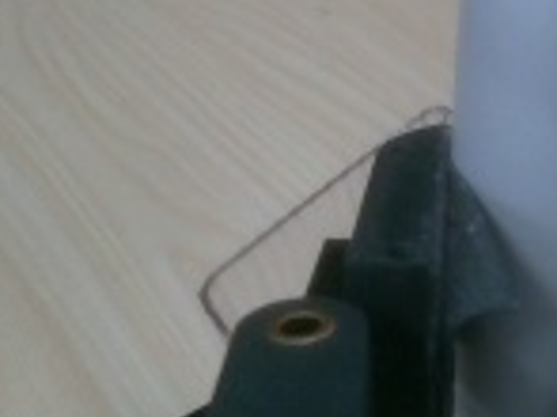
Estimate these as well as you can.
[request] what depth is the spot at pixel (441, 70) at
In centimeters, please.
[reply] 42.7 cm.
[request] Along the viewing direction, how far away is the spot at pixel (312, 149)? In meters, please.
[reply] 0.409 m.
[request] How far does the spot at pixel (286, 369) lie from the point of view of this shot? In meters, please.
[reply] 0.065 m.
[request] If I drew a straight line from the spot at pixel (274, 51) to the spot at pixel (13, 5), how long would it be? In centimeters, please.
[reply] 17.4 cm.
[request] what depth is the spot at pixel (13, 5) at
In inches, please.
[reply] 21.1 in.
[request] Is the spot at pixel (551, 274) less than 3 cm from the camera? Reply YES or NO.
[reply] NO.
